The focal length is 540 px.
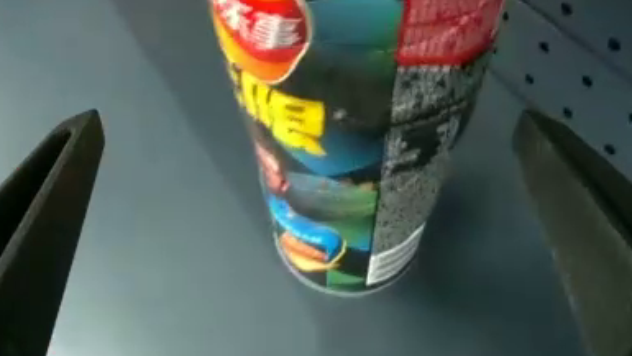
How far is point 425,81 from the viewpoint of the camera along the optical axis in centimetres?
11.7

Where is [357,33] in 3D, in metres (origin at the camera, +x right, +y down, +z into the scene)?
(0.008, -0.027, 0.101)

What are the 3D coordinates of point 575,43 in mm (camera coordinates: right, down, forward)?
(117, -61, 254)

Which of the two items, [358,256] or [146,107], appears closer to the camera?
[358,256]

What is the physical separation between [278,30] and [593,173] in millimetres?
64

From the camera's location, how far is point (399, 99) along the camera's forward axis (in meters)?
0.121

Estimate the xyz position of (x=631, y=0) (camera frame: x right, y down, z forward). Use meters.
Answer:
(0.124, -0.071, 0.224)

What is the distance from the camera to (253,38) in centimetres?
10.8

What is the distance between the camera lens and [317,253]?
0.676ft

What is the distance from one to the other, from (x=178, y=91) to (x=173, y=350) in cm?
14.2

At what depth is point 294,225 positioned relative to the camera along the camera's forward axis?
0.190 meters

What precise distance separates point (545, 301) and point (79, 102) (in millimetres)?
255

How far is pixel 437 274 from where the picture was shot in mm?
250

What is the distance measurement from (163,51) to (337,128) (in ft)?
0.722

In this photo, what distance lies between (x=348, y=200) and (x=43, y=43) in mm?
253

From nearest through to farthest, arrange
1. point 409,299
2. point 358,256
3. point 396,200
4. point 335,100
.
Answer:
1. point 335,100
2. point 396,200
3. point 358,256
4. point 409,299

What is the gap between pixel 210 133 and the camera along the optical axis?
0.942 feet

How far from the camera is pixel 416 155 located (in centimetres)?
14.5

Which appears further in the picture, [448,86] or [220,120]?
[220,120]

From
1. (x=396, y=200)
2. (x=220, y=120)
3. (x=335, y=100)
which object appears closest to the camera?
(x=335, y=100)

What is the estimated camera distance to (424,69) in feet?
0.372

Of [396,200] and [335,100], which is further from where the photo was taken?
[396,200]

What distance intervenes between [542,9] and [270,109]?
187 millimetres
